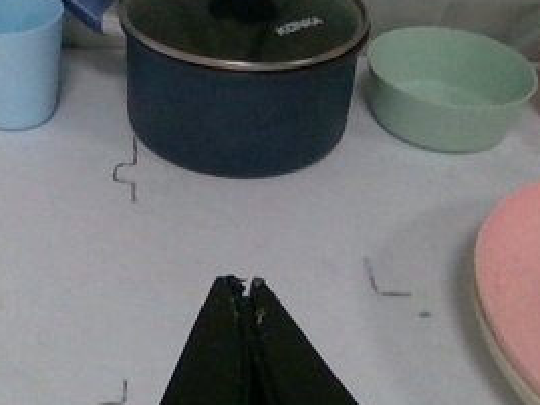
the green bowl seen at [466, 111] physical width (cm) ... 11.6
